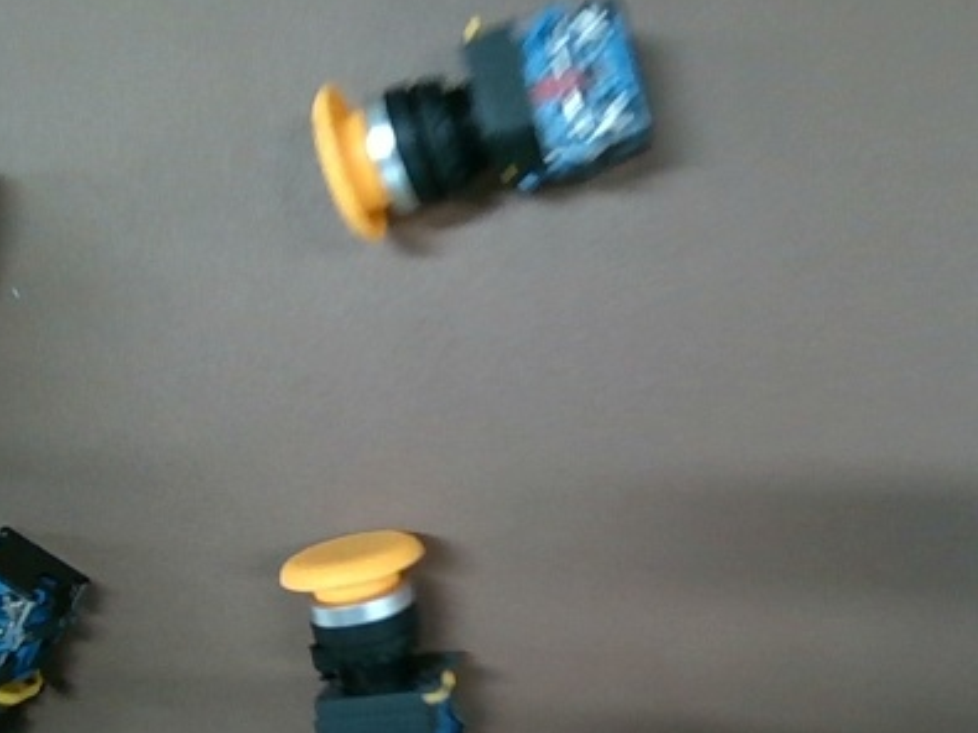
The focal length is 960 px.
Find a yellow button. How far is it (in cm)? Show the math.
Pixel: (352, 568)
Opposite edges: (285, 588), (423, 549)
Apparent size = √((423 - 285)² + (588 - 549)²) = 143 px
True size ≈ 3.8 cm
Distance = focal length × true size / apparent size = 960 × 3.8 / 143 = 25.5 cm
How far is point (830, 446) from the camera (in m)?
0.255
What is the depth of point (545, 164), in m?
0.229
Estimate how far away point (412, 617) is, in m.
0.264
